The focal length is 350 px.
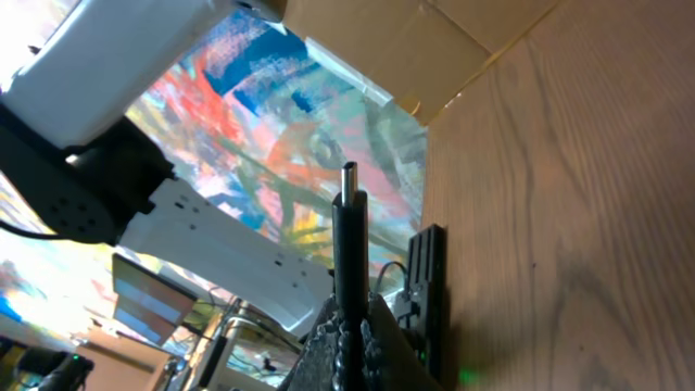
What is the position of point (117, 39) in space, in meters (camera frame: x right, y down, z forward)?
(-0.136, -0.093, 0.210)

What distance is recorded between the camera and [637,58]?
38.8 centimetres

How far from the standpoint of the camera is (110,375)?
10.959ft

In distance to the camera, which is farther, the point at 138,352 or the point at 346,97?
the point at 138,352

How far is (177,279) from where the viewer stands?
1.578 meters

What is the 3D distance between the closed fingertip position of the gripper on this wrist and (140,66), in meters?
0.215

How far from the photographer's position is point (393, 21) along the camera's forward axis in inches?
27.58

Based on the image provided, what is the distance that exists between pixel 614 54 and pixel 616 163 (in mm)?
168

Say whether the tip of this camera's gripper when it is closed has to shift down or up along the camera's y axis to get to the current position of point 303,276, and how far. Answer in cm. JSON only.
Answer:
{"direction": "down", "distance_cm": 4.9}

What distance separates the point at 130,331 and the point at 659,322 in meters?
3.437

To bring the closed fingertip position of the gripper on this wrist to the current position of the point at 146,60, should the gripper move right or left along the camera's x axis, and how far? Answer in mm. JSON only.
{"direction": "left", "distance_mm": 124}

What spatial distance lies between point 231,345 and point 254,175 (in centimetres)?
71.7

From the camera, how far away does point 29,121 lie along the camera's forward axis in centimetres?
23.7

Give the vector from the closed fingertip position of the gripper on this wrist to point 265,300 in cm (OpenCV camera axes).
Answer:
(-7.6, 6.9, 24.8)

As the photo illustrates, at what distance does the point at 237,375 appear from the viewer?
1345 millimetres

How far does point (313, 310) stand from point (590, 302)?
9.70 inches

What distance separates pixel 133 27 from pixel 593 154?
0.430 m

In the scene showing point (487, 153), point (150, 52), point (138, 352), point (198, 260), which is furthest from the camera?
point (138, 352)

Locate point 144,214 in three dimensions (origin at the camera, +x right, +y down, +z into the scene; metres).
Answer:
(-0.167, 0.017, 0.294)

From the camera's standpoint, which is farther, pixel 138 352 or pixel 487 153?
pixel 138 352

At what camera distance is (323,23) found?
29.07 inches

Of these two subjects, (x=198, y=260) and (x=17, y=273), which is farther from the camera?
(x=17, y=273)

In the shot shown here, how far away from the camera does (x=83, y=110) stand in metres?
0.237

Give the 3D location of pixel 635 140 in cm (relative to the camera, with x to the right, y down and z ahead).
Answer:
(28.4, -5.2, 34.0)

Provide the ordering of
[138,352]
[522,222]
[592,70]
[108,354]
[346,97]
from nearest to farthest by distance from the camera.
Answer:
[522,222] < [592,70] < [346,97] < [138,352] < [108,354]

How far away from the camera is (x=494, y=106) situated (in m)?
0.607

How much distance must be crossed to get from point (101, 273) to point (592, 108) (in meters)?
2.557
